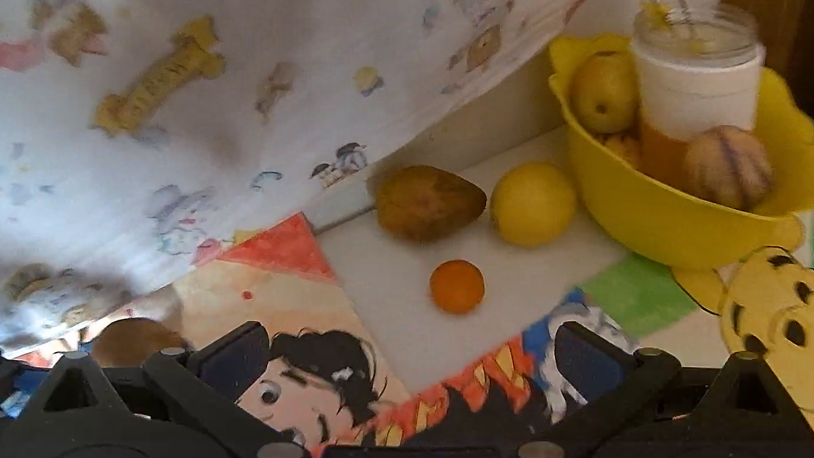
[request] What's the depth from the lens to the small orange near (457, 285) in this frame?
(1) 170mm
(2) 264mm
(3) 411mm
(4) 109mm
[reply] (2) 264mm
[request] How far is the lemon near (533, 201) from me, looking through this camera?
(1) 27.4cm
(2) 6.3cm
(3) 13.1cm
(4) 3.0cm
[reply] (1) 27.4cm
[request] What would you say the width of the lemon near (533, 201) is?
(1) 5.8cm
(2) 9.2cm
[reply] (1) 5.8cm
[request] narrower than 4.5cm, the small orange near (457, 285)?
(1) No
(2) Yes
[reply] (2) Yes
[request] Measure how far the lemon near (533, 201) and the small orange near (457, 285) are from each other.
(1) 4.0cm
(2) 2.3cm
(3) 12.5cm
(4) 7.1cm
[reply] (4) 7.1cm
